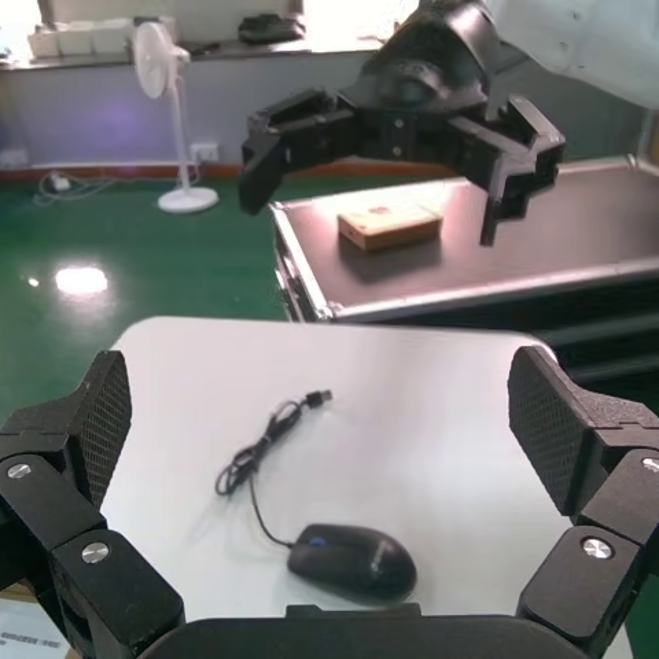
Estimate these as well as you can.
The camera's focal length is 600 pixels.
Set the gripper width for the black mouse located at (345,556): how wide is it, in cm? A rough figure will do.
6
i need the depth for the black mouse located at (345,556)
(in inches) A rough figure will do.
21
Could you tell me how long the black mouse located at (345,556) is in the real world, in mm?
110
